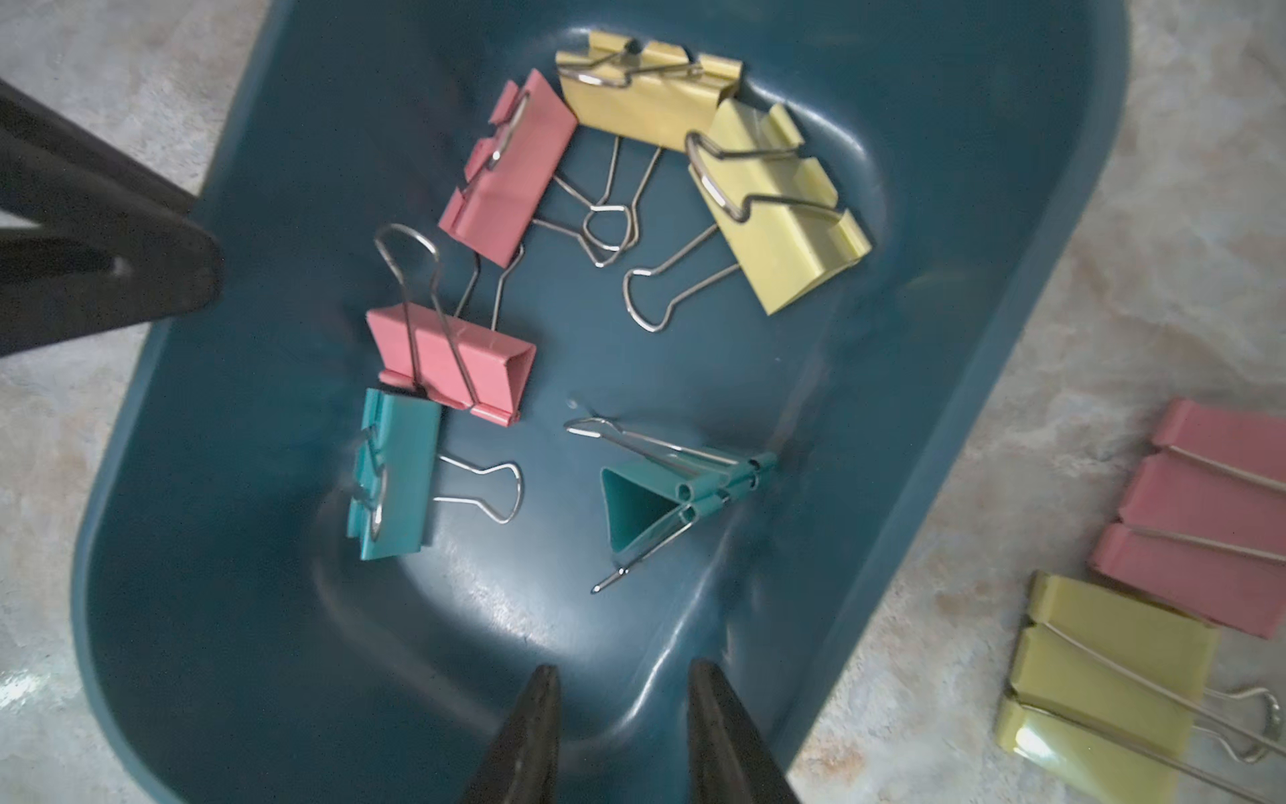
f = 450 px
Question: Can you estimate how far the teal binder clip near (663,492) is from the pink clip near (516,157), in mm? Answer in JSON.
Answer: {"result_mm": 107}

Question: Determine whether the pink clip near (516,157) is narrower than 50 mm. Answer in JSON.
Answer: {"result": true}

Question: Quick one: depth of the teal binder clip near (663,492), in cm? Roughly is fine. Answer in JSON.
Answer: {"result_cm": 11}

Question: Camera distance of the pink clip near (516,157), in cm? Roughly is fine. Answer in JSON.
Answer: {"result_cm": 14}

